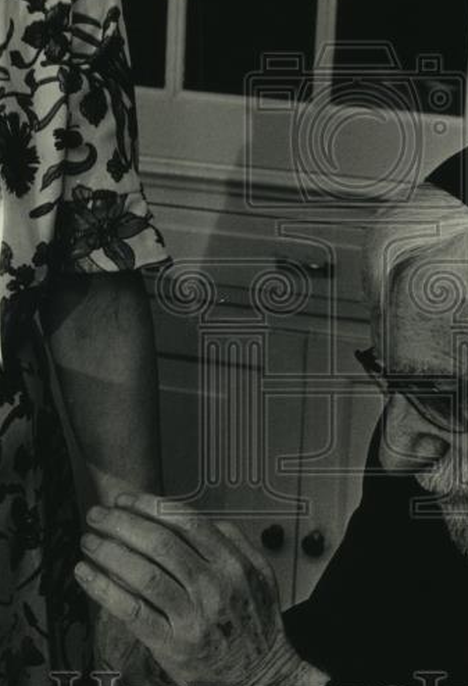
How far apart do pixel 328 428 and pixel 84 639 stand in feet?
1.12

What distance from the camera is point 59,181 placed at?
1.46 metres

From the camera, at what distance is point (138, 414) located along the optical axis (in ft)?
4.95

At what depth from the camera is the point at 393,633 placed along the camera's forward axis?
4.83 ft

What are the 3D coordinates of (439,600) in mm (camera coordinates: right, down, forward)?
(196, 246, 1453)

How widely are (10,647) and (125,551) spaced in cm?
18

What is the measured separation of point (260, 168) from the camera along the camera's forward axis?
4.76 ft

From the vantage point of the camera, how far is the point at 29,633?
1551mm

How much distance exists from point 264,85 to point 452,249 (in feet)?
0.79

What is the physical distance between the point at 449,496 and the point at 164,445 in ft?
0.92

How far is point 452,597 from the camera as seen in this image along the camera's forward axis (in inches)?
56.9

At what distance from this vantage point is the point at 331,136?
1.43 metres

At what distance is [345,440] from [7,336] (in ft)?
1.14

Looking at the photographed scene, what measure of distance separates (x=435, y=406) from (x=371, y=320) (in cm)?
10

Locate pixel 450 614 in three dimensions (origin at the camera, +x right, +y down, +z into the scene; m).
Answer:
(0.21, 0.26, 1.45)

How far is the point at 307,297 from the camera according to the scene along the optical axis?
145 centimetres

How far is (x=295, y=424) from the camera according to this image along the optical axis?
1480 millimetres

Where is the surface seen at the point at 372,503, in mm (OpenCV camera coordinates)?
(135, 157, 1478)
